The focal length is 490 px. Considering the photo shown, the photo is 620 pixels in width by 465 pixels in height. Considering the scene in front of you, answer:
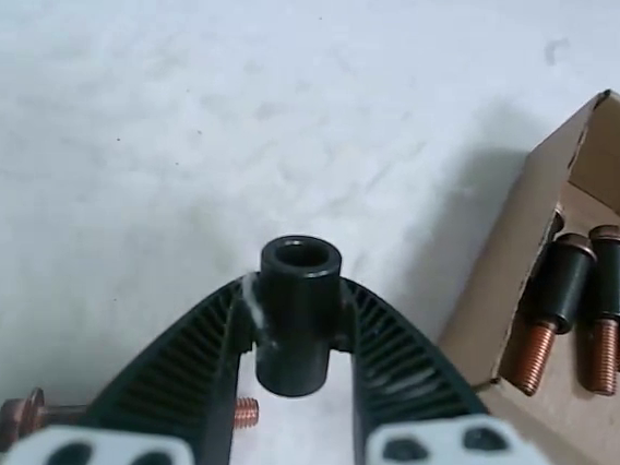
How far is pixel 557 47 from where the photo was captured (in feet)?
1.034

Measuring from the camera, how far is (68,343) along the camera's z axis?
0.170m

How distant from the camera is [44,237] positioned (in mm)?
184

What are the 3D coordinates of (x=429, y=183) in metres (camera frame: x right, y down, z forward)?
(0.058, -0.024, 0.239)

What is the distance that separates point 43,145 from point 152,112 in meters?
0.046

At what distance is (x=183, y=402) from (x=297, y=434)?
3.63 inches

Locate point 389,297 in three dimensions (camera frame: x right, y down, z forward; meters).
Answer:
(0.033, 0.027, 0.205)

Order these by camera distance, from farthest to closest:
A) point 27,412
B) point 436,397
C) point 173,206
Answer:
point 173,206 > point 27,412 > point 436,397

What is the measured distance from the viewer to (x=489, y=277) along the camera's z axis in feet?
0.650

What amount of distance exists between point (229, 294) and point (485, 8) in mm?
282

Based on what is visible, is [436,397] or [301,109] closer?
[436,397]

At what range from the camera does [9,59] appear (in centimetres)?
21.6

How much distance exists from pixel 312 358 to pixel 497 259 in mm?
109

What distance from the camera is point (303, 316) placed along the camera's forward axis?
123 millimetres

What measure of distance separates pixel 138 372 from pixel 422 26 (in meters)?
0.267

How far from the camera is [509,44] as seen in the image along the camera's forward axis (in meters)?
0.305

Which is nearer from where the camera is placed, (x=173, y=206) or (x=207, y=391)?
(x=207, y=391)

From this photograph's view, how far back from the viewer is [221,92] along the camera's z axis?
23.5 centimetres

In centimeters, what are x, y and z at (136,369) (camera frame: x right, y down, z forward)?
(-3.4, 2.7, 9.9)

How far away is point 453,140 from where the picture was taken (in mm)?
256

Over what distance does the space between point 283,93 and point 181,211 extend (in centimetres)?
8.3

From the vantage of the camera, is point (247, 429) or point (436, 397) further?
point (247, 429)

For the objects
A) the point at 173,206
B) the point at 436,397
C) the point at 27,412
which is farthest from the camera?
the point at 173,206
